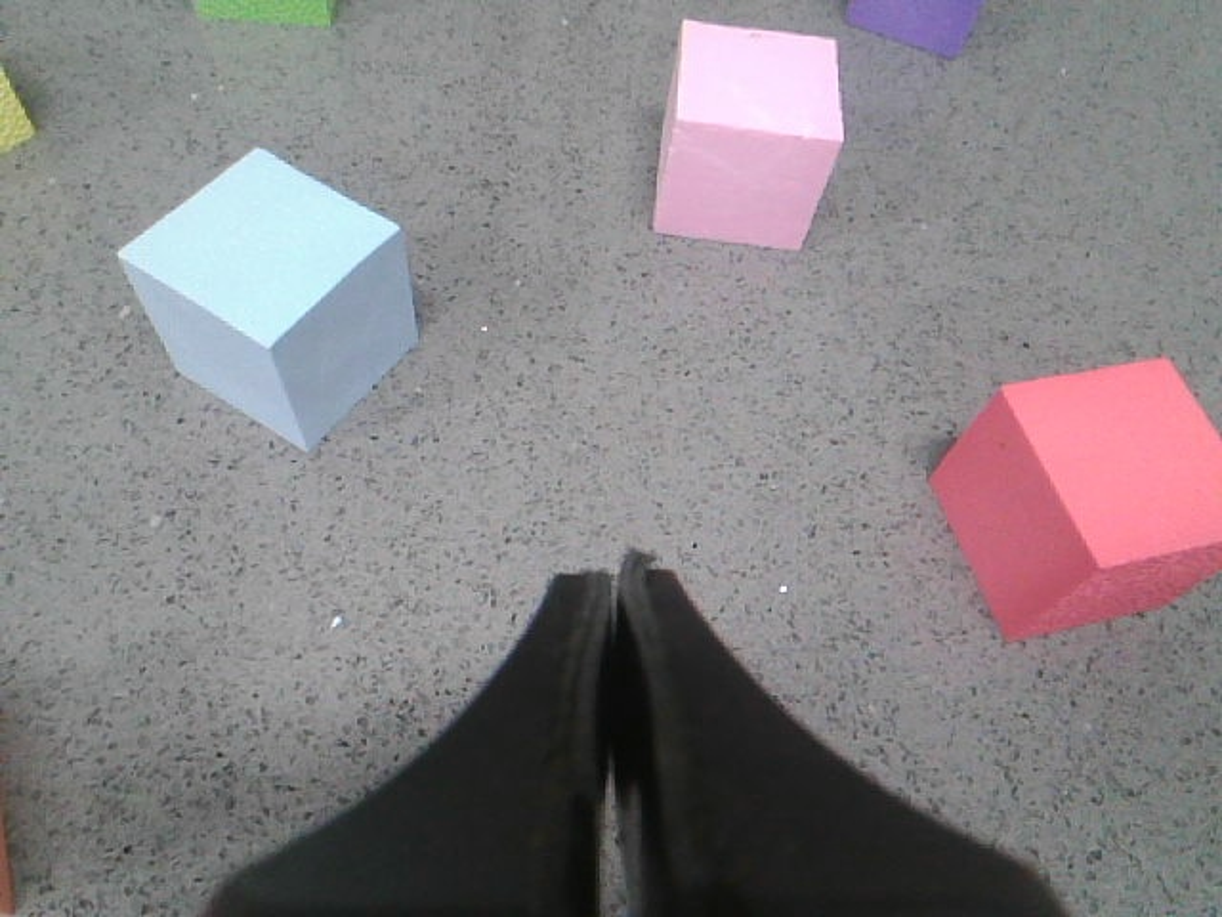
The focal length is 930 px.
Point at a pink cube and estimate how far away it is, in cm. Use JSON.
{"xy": [1079, 491], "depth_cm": 27.0}
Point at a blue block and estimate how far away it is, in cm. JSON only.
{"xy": [273, 285], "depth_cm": 28.1}
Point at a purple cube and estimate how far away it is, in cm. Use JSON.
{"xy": [919, 29], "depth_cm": 46.7}
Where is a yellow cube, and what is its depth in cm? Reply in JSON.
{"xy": [14, 123], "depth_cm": 37.6}
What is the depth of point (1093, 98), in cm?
46.4
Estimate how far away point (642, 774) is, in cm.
8.7
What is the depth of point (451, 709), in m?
0.28
